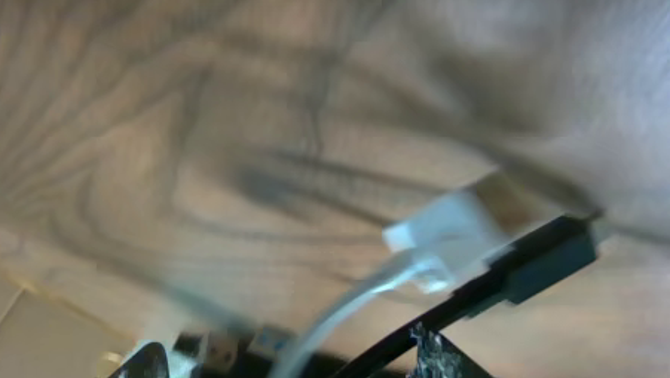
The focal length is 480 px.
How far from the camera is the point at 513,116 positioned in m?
0.094

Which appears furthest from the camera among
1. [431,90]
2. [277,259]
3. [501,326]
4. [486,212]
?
[277,259]

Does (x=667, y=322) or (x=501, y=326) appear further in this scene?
(x=501, y=326)

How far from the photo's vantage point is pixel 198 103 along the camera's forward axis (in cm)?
12.8

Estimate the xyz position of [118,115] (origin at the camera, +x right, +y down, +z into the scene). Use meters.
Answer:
(-0.070, -0.024, 0.149)

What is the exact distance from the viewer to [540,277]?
4.89 inches

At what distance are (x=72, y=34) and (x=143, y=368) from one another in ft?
0.293

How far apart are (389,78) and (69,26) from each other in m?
0.084

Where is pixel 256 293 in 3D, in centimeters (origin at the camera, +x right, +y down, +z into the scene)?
(-4.4, 5.8, 26.1)

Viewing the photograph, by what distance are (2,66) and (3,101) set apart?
0.030m

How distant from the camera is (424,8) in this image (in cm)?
8.2

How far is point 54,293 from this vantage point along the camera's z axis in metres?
0.699

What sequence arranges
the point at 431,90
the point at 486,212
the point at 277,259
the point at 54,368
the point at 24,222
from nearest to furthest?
the point at 431,90
the point at 486,212
the point at 277,259
the point at 24,222
the point at 54,368

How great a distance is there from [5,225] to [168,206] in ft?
0.913

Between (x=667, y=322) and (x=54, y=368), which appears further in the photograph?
(x=54, y=368)

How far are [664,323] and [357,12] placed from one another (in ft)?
0.383

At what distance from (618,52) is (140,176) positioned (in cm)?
16.1

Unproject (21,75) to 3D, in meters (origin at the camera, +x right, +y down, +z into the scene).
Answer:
(-0.104, -0.038, 0.150)

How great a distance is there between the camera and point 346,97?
0.346 feet

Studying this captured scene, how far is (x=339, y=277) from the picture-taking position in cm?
19.4

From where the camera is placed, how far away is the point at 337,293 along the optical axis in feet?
0.691

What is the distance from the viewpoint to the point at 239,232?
195 millimetres

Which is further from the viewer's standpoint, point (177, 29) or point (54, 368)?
point (54, 368)
